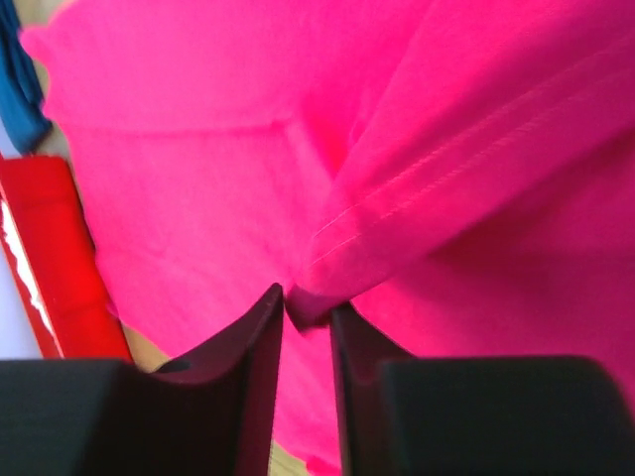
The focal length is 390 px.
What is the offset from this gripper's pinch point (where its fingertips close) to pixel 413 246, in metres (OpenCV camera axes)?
(0.036, -0.018, -0.024)

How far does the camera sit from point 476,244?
0.145 meters

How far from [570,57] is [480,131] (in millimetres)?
28

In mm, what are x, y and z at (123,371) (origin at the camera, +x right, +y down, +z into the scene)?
(-20, 14, 40)

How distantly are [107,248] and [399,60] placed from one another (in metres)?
0.450

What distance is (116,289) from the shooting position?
0.499 metres

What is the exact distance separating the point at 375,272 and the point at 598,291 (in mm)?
70

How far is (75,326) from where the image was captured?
0.497 metres

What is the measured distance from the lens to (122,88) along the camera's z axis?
1.042 ft

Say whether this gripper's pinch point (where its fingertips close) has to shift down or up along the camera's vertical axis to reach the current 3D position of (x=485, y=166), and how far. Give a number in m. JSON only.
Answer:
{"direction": "up", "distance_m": 0.041}

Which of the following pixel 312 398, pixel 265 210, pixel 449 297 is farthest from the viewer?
pixel 312 398

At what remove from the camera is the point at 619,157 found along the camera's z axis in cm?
10.8

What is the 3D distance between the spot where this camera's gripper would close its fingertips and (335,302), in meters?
0.026

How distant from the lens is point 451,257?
153 millimetres

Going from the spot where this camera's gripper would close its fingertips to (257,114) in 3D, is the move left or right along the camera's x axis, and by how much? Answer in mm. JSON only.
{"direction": "left", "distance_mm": 28}

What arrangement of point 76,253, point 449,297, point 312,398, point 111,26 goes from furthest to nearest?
point 76,253 → point 111,26 → point 312,398 → point 449,297

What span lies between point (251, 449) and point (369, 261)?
0.064m

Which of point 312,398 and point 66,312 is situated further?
point 66,312

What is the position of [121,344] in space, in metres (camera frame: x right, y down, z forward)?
(-0.279, 0.147, 0.542)

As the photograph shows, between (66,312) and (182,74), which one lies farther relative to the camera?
(66,312)

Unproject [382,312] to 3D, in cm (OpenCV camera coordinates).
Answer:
(3.0, 3.5, 18.9)

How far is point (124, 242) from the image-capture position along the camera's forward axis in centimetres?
42.6

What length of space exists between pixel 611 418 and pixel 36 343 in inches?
35.52

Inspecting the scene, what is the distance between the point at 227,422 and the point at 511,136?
103 millimetres

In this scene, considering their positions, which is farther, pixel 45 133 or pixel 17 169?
pixel 45 133

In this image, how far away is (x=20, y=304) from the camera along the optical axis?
27.53 inches

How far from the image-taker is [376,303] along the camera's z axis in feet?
0.625
